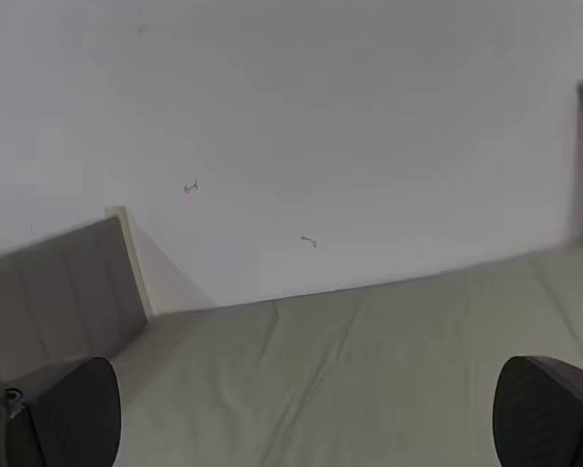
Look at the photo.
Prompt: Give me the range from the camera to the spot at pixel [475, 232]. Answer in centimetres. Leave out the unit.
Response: 110.0

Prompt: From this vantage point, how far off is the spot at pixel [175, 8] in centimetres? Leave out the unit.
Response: 108.8

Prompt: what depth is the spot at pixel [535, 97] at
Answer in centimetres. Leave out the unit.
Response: 98.0

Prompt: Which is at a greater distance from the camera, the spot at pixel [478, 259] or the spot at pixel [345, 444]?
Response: spot at pixel [478, 259]

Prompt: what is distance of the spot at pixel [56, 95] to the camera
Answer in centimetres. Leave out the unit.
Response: 121.7

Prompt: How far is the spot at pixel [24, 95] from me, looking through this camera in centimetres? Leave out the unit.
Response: 123.8

